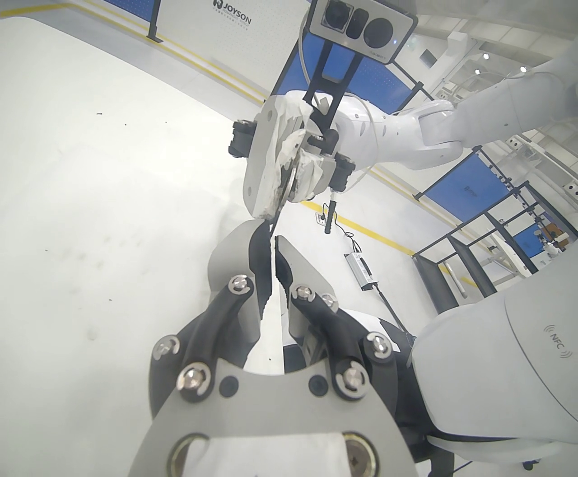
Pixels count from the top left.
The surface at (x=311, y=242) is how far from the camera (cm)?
around 155.0 centimeters
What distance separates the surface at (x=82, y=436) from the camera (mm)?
around 133 millimeters
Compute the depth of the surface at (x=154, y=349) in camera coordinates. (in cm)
around 7.2 centimeters
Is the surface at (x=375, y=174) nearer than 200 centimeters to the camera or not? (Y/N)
N
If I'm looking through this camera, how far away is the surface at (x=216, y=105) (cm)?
around 219.7 centimeters
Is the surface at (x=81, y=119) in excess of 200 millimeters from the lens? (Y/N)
Y
